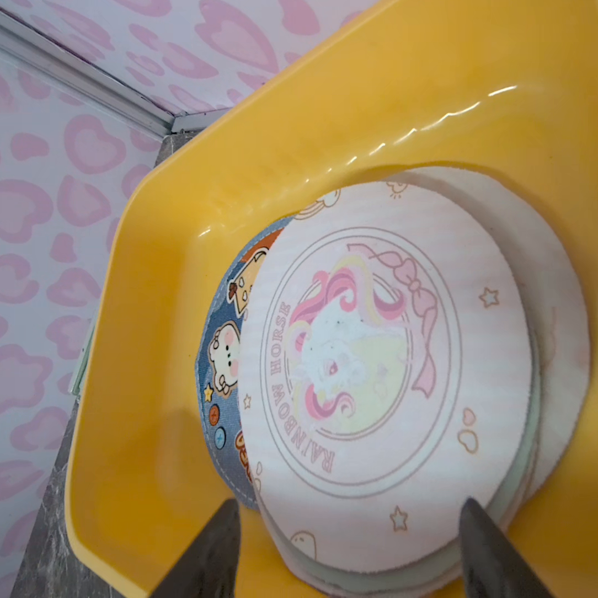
Query: How far in front of the end effector tip, along its axis, is the pale pink rainbow-horse coaster near (386, 372)? (Unit: millimeters) Roughly is fine. Spell it out.
Result: Seventy-five millimetres.
Query: please estimate depth for the blue coaster near (222, 347)
(Unit: millimeters) Roughly is fine. Spell it out.
Result: Two hundred eighty-one millimetres.
Query: how much to nudge the hand left or right for the pale pink rainbow-horse coaster near (386, 372)
(Unit: millimeters) Roughly is fine. Spell it out.
Result: Nineteen millimetres right.
Query: The blue coaster near (222, 347) is on the left or the right of the end effector?
Result: Left.
